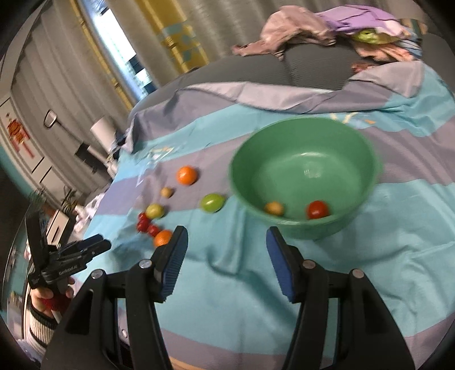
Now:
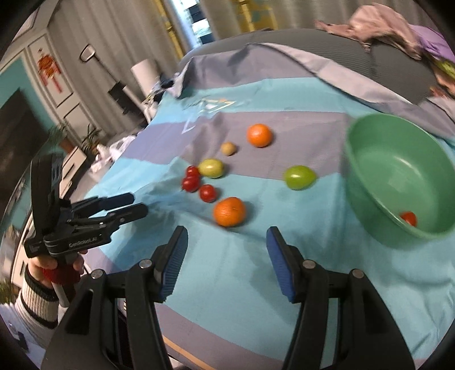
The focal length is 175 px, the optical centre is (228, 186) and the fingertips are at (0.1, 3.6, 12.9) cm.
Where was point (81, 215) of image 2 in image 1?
[65, 254]
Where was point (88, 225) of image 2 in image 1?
[70, 258]
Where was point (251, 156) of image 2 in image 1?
[183, 194]
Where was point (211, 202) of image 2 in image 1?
[155, 236]
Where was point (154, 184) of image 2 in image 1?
[119, 232]
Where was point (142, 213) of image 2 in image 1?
[106, 246]
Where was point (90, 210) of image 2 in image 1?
[71, 251]
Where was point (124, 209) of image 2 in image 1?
[94, 245]
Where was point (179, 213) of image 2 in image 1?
[137, 249]
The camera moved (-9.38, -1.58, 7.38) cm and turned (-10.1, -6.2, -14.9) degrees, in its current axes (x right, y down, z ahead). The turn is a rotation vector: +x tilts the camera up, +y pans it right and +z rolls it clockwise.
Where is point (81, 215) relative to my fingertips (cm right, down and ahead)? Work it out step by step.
Same point in image 1: (65, 254)
Lens distortion: too large to triangulate
Estimated depth ~ 17.4 cm
Right of the camera ~ -20.3 cm
Down from the camera ~ 3.9 cm
Offset = (right, down, depth) - fingertips = (-20.3, 3.9, 17.4) - (0.1, 3.6, 12.9) = (-20.4, 0.3, 4.5) cm
If I closed now, would that point be between the fingertips? no
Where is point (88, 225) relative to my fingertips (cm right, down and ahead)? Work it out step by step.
Same point in image 1: (70, 258)
Lens distortion: too large to triangulate
Estimated depth ~ 13.0 cm
Right of the camera ~ -14.1 cm
Down from the camera ~ 3.9 cm
Offset = (right, down, depth) - fingertips = (-14.1, 3.9, 13.0) - (0.1, 3.6, 12.9) = (-14.2, 0.3, 0.1) cm
If I closed now, would that point be between the fingertips? no
